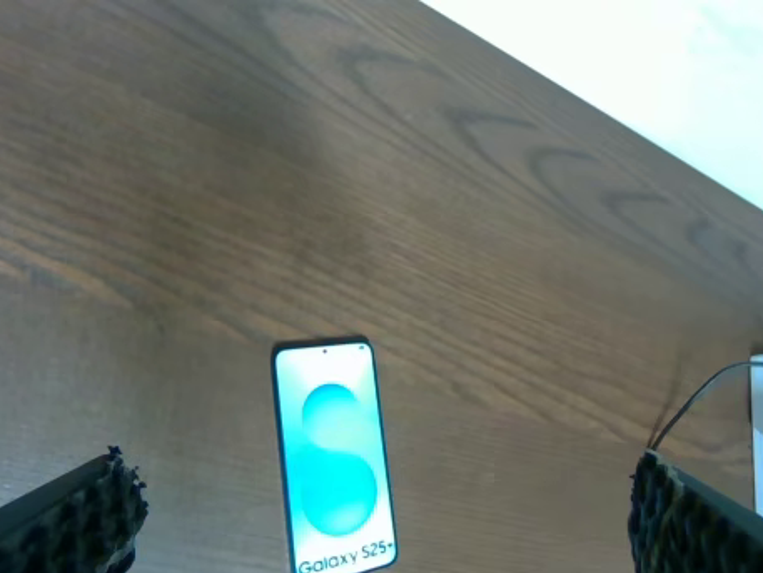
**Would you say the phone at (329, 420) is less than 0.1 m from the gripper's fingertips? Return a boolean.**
false

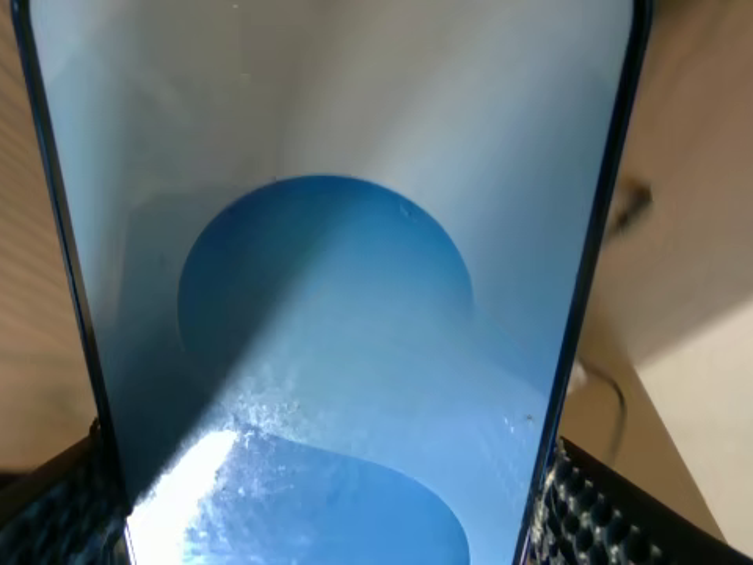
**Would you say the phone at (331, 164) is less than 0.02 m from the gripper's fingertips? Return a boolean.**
false

